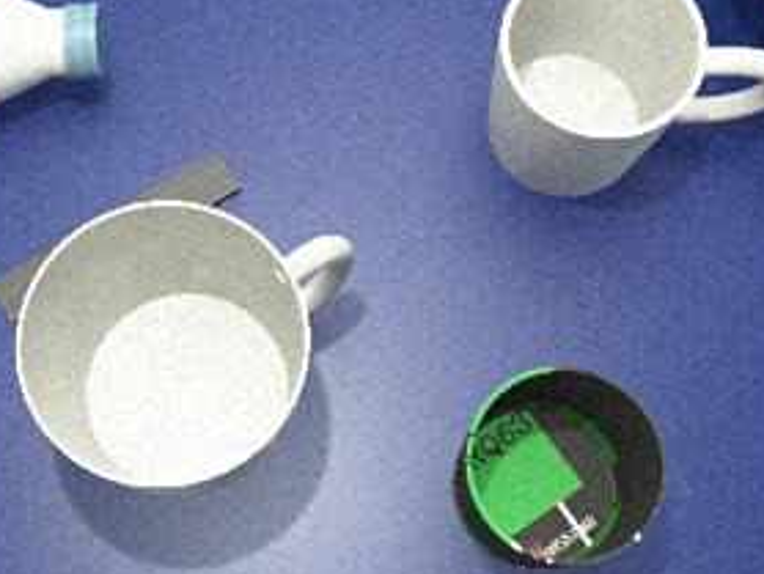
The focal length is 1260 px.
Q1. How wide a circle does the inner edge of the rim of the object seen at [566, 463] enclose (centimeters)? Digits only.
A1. 6.4

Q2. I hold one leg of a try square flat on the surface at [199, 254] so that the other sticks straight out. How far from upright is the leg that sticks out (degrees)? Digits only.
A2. 85

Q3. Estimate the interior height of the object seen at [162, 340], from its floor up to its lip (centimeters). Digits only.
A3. 8.5

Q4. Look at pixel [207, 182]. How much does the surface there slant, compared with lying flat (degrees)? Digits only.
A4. 0

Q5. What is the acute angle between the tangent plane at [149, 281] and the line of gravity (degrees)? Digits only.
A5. 7

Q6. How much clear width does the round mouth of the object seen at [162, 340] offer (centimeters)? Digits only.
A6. 9.4

